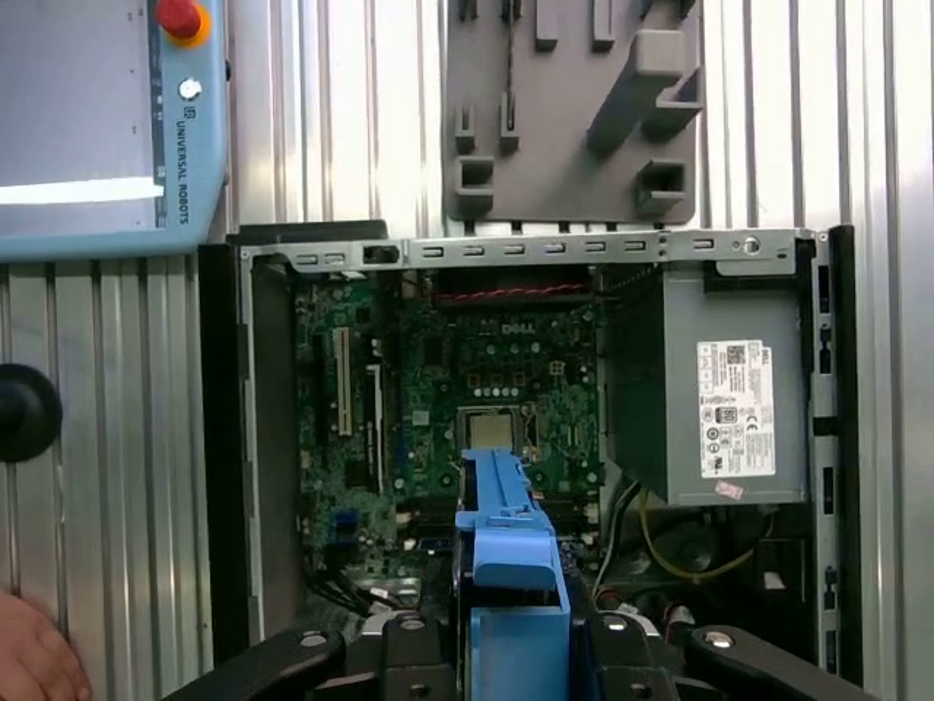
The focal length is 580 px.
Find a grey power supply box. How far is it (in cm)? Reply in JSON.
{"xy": [728, 395], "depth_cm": 32.7}
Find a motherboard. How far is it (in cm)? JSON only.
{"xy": [483, 395], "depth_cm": 46.7}
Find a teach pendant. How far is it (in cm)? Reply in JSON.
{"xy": [86, 126], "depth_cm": 45.1}
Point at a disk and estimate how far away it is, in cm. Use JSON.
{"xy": [510, 562], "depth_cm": 12.6}
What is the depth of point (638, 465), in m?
0.388
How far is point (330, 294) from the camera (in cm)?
46.9
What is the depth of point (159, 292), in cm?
48.7
